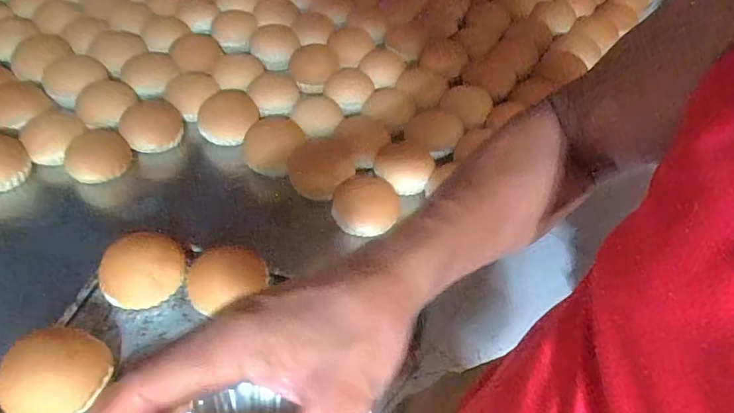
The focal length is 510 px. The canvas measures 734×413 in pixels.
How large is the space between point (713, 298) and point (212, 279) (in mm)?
523

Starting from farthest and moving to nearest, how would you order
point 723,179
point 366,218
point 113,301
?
point 366,218 > point 113,301 > point 723,179

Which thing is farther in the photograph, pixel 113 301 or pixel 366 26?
pixel 366 26

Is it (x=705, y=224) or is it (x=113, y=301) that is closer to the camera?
(x=705, y=224)

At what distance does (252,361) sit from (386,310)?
62 millimetres

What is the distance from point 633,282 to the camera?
8.77 inches

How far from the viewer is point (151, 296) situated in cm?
59.0

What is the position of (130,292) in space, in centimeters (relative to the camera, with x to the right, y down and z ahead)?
(-27.3, 10.0, 58.3)

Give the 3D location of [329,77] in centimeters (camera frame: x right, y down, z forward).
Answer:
(-6.6, -22.9, 89.5)

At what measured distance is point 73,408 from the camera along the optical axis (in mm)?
508

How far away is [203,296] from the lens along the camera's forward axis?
596 mm

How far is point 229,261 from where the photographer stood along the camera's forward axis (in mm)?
615

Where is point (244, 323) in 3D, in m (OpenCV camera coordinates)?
(-0.052, 0.050, 0.215)

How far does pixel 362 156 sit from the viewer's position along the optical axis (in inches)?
30.93

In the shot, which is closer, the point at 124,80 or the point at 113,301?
the point at 113,301

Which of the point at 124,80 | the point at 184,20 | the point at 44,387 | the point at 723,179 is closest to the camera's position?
the point at 723,179

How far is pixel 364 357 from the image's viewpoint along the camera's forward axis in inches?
8.64

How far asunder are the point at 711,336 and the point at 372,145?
634 millimetres

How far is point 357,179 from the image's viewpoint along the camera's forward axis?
0.734m

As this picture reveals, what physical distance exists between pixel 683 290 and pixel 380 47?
85.0 cm

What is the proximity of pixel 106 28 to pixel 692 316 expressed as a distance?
0.968 metres

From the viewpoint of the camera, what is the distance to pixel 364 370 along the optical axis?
218 mm

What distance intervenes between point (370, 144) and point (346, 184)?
10.9 centimetres
